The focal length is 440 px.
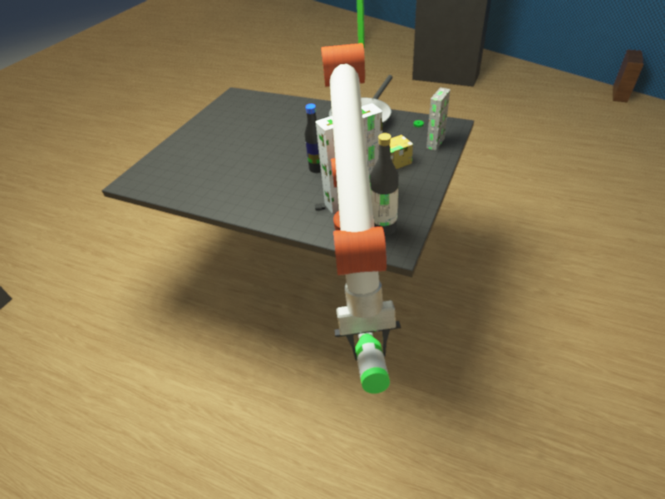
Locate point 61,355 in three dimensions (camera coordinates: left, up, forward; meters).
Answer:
(1.161, -0.455, 1.901)

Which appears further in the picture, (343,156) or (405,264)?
(405,264)

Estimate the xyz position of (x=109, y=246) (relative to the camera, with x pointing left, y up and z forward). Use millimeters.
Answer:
(1199, 16, 2378)

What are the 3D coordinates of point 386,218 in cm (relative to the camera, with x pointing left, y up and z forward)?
(-15.1, 8.7, 123.2)

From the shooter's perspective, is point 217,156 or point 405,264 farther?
point 217,156

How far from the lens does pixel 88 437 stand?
1.635 meters

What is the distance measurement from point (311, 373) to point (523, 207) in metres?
1.442

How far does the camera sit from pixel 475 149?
2.778 m

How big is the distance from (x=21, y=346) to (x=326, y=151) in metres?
1.692

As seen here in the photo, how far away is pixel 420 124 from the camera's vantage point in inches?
66.34

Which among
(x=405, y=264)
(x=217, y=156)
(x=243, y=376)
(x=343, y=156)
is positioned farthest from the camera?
(x=243, y=376)

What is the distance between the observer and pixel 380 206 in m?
1.205

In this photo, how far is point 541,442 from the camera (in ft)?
4.940

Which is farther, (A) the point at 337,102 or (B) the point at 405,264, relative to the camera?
(B) the point at 405,264

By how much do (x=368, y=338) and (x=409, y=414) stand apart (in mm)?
854

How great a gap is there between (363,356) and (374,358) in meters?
0.024

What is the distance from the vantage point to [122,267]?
2.258 meters

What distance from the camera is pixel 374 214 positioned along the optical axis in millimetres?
1237

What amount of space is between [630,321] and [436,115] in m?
1.194

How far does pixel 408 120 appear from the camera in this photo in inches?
68.26

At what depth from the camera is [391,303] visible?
2.697 ft

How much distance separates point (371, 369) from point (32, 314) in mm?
1946

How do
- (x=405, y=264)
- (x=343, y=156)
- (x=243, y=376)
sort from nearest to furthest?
1. (x=343, y=156)
2. (x=405, y=264)
3. (x=243, y=376)
